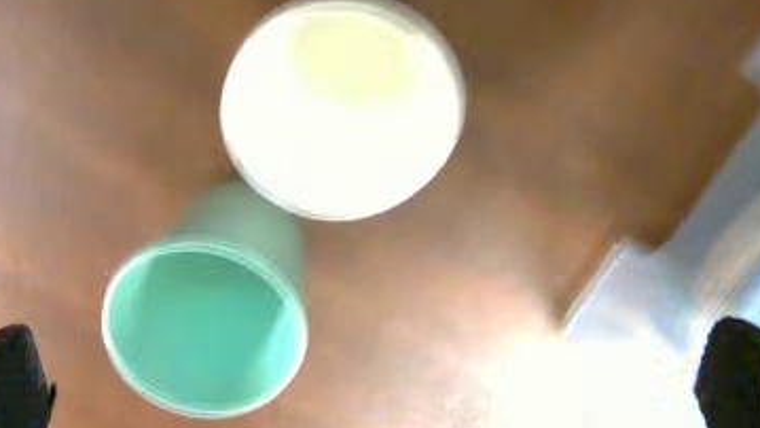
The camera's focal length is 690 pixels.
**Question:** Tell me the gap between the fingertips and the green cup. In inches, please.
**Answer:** 9.2 inches

